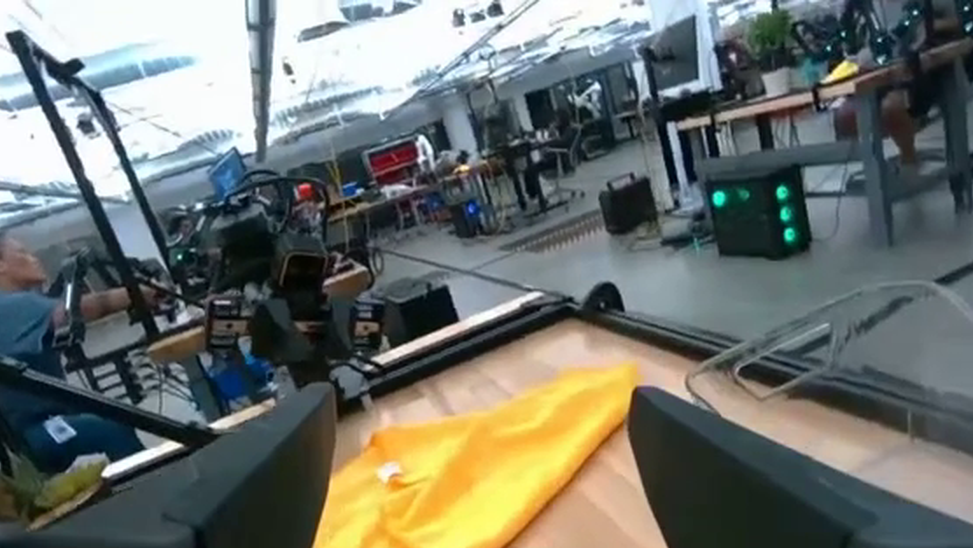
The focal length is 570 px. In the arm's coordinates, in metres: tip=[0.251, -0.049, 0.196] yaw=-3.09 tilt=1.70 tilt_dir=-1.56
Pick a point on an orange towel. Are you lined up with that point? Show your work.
Orange towel: at (450, 480)
Where the gripper would land if it went straight down: below the image
Gap right in the image: about -0.070 m
Gap up in the image: about 0.328 m
Image right, in the arm's axes = (cos(yaw), sin(yaw)) = (cos(-3.09), sin(-3.09)) = (-0.999, -0.052)
Image up, in the arm's axes = (-sin(yaw), cos(yaw)) = (0.052, -0.999)
Move = gap right * image right + gap up * image up = -0.070 * (-0.999, -0.052) + 0.328 * (0.052, -0.999) = (0.087, -0.324) m
New position = tip + move = (0.251, -0.049) + (0.087, -0.324) = (0.338, -0.373) m
Length of the move = sqrt(0.087^2 + (-0.324)^2) = 0.335 m
Lined up (within 0.02 m)? 0.335 >= 0.02, so no
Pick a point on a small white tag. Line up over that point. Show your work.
Small white tag: at (389, 471)
Where the gripper would land if it went straight down: below the image
Gap right in the image: about -0.132 m
Gap up in the image: about 0.387 m
Image right, in the arm's axes = (cos(yaw), sin(yaw)) = (cos(-3.09), sin(-3.09)) = (-0.999, -0.052)
Image up, in the arm's axes = (-sin(yaw), cos(yaw)) = (0.052, -0.999)
Move = gap right * image right + gap up * image up = -0.132 * (-0.999, -0.052) + 0.387 * (0.052, -0.999) = (0.152, -0.380) m
New position = tip + move = (0.251, -0.049) + (0.152, -0.380) = (0.403, -0.429) m
Length of the move = sqrt(0.152^2 + (-0.380)^2) = 0.409 m
Lined up to begin with (within 0.02 m)? 0.409 >= 0.02, so no
